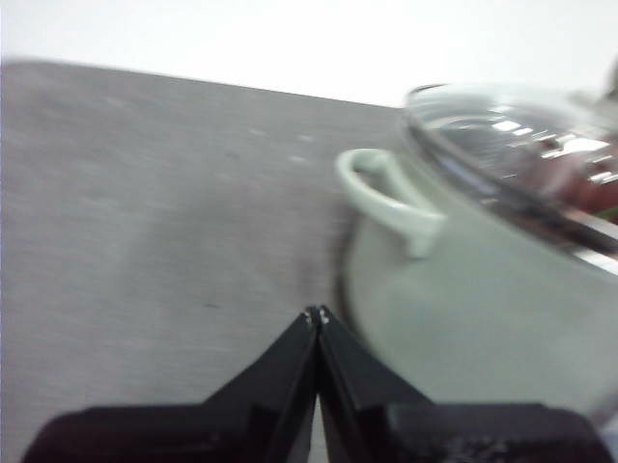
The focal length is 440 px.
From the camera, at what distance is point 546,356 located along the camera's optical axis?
18.8cm

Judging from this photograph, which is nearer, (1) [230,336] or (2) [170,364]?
(2) [170,364]

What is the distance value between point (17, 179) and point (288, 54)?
0.462m

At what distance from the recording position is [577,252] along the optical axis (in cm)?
16.5

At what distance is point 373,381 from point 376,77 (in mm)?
733

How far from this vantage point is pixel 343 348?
101mm

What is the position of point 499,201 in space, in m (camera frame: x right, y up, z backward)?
(0.075, 0.013, -0.181)

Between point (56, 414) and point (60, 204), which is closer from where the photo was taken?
point (56, 414)

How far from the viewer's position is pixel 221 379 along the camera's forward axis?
0.249 m

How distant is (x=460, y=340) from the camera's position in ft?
0.673

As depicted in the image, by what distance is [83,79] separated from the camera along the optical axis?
0.619 metres

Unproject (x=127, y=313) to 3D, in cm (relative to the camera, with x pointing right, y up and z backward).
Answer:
(-11.8, -5.1, -27.6)

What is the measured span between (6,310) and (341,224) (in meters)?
0.262

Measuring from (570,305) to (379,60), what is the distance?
64.7cm

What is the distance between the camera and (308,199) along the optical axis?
44.0 cm

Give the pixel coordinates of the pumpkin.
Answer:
[589, 188]

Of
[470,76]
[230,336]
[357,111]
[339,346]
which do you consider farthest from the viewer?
[470,76]

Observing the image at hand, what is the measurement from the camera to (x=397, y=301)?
0.232 metres
